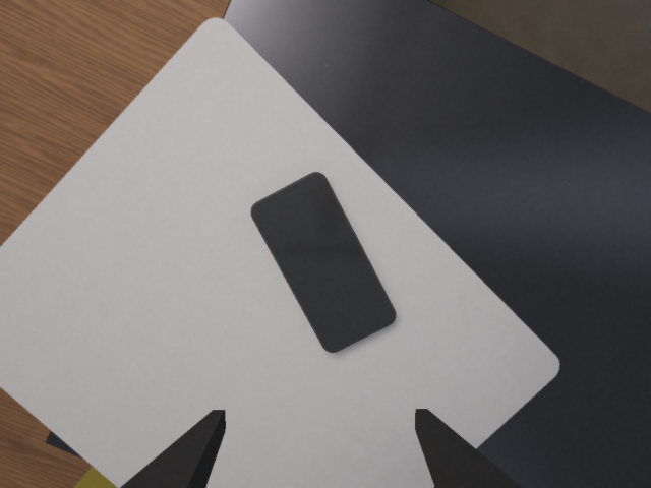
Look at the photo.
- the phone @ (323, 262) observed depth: 39 centimeters
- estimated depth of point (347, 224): 38 centimeters
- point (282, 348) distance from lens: 40 centimeters
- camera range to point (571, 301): 40 centimeters
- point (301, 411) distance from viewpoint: 41 centimeters
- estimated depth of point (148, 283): 40 centimeters
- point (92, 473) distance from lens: 68 centimeters
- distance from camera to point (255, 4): 37 centimeters
